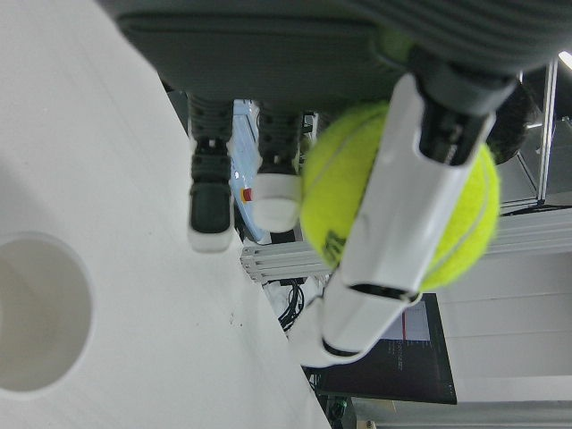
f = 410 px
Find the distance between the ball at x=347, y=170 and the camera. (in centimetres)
10.8 centimetres
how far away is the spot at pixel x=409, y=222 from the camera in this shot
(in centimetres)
8.4 centimetres
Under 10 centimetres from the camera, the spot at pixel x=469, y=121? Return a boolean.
True
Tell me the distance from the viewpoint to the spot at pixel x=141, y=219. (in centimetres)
48.3 centimetres
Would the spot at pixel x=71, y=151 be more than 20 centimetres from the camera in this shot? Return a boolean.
True
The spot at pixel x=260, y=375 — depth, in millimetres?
740 millimetres
